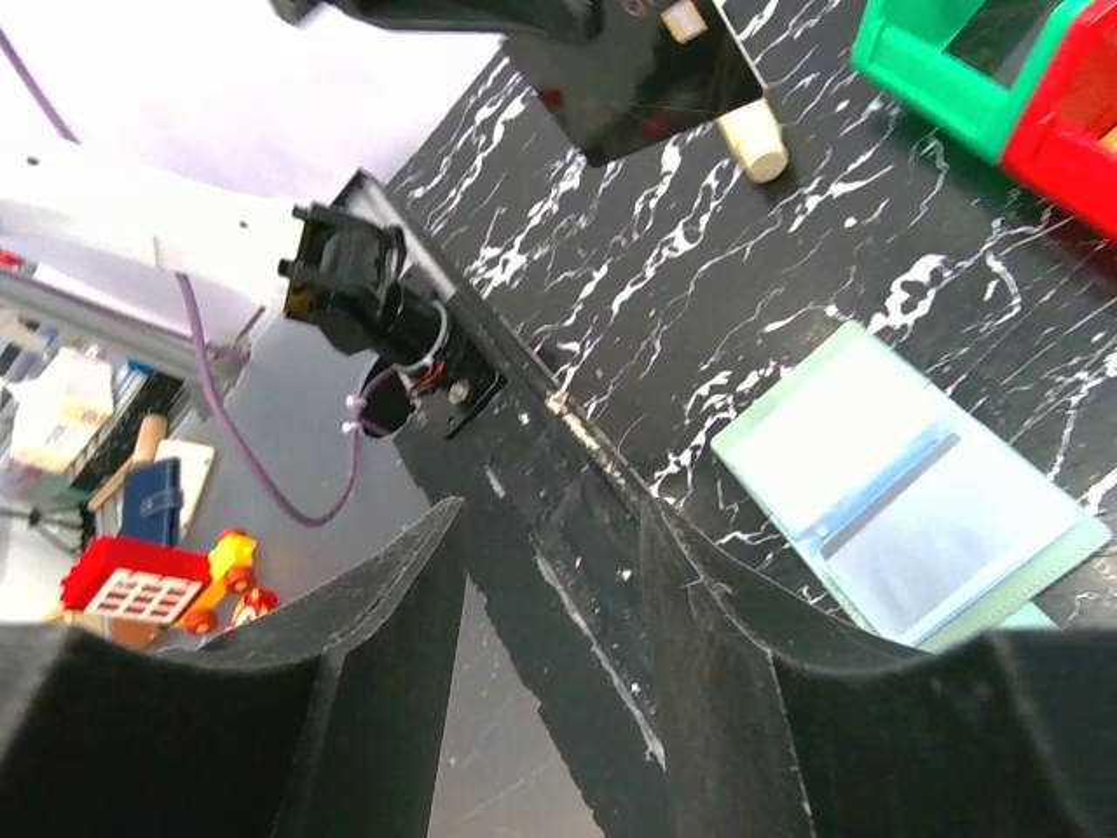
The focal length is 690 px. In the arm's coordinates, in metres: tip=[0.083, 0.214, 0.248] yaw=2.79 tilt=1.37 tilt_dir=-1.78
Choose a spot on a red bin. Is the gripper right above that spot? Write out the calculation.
Red bin: pixel (1060, 156)
Spot straight below the gripper: (852, 651)
Error right in the picture ≈ 0.140 m
Error up in the picture ≈ 0.194 m
Picture right, in the arm's axes = (cos(yaw), sin(yaw)) = (cos(2.79), sin(2.79)) = (-0.939, 0.344)
Picture up, in the arm's axes = (-sin(yaw), cos(yaw)) = (-0.344, -0.939)
Move = error right * picture right + error up * picture up = 0.140 * (-0.939, 0.344) + 0.194 * (-0.344, -0.939) = (-0.198, -0.134) m
New position = tip + move = (0.083, 0.214) + (-0.198, -0.134) = (-0.115, 0.080) m
Distance to move = sqrt((-0.198)^2 + (-0.134)^2) = 0.239 m
Lined up (within 0.02 m)? 0.239 >= 0.02, so no
